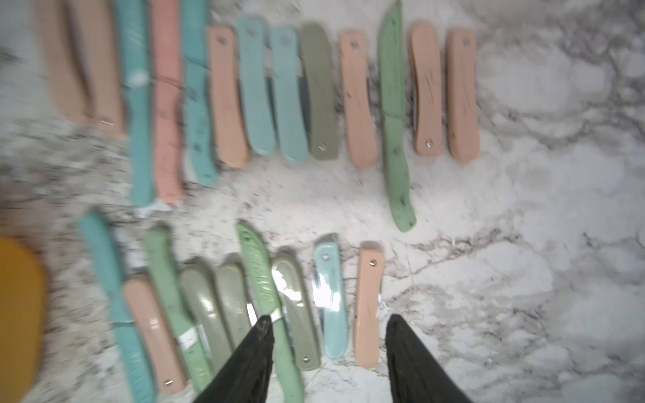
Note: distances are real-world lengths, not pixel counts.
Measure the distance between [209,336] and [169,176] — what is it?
0.13m

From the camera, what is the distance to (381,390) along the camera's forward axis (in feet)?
0.69

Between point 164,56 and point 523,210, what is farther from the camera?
point 523,210

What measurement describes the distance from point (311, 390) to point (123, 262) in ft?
0.64

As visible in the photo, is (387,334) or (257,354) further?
(387,334)

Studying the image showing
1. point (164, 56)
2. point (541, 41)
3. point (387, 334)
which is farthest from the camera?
point (541, 41)

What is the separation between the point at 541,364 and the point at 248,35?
0.38 m

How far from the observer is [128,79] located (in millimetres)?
167

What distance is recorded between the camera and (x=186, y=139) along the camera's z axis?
0.585 feet

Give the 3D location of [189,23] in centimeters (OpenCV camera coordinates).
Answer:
(-9.9, -12.2, 16.7)

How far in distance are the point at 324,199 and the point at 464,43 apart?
0.562 feet

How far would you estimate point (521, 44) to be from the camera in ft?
0.64

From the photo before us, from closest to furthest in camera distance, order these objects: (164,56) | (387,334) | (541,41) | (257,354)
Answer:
(257,354) → (387,334) → (164,56) → (541,41)

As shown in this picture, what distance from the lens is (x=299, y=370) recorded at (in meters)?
0.20

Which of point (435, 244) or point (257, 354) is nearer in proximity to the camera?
point (257, 354)

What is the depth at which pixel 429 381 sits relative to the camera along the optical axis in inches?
2.44

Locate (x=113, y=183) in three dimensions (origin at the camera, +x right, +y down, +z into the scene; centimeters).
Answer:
(-17.1, -1.3, 18.3)

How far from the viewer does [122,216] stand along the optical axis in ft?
0.61

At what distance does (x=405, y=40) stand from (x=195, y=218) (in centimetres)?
22.5

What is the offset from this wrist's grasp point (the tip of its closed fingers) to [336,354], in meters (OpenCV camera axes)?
(0.011, 0.081, 0.111)

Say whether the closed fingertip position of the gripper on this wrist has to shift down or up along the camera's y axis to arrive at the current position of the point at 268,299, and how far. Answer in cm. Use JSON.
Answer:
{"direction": "down", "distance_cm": 2.8}

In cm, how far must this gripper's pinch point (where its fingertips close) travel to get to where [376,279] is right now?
11.5

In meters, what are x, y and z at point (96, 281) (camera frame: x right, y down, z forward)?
(-0.190, 0.063, 0.188)

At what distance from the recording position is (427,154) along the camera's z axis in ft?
0.63

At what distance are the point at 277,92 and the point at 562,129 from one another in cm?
25.4

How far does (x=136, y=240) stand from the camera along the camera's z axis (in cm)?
18.7

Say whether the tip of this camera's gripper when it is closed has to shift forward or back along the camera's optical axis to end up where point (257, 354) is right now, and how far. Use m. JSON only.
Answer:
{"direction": "back", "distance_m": 0.019}
